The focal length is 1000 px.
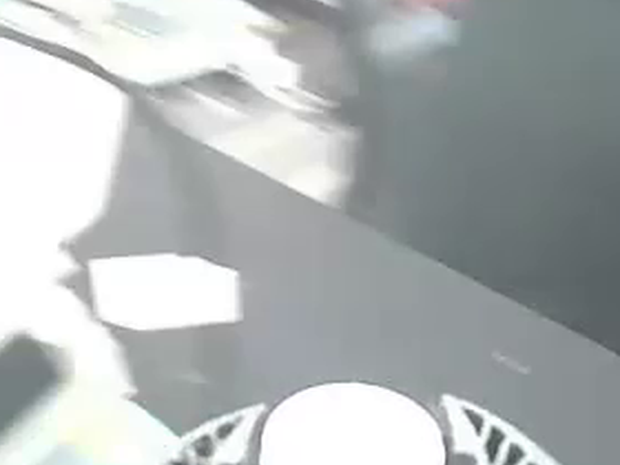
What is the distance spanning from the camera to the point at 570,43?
2.624ft

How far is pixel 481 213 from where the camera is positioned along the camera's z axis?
36.21 inches

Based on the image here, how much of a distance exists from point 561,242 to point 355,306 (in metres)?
0.33

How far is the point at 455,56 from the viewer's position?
2.876ft

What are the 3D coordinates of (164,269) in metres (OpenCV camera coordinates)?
(-0.091, 0.023, 0.645)

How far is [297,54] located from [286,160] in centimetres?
50.0

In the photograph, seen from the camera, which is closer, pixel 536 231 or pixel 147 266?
pixel 147 266

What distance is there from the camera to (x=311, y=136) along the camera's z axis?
2.09 m

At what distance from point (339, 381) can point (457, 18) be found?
0.41 m

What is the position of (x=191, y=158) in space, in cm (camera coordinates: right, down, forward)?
(-8.8, -5.5, 76.2)

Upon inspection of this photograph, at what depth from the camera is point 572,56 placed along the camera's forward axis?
2.635 feet

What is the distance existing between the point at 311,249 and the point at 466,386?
160 millimetres

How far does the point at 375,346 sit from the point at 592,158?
0.34m

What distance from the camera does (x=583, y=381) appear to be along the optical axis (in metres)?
0.56

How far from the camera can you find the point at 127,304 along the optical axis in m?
0.61

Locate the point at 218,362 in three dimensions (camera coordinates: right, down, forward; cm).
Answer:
(-5.2, 7.3, 57.1)

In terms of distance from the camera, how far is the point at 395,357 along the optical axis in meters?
0.57

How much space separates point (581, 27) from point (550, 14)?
28 mm

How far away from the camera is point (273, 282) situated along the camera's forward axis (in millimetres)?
634
